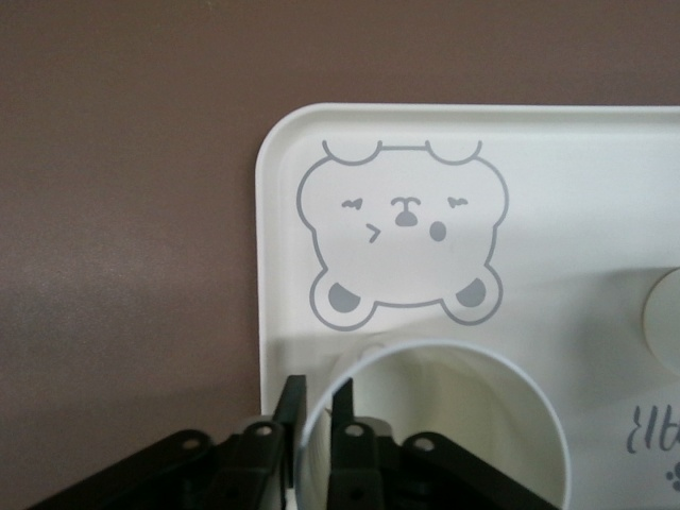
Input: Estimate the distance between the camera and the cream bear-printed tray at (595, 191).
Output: The camera is 0.206 m from the cream bear-printed tray at (595, 191).
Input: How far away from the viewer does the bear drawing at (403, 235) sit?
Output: 0.198 m.
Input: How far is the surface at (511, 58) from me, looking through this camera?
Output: It's roughly 0.208 m from the lens.
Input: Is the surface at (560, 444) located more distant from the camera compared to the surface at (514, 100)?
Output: No.
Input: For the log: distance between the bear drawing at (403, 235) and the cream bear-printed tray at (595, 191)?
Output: Somewhere around 0.101 m.
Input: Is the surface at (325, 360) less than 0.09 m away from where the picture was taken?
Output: No.
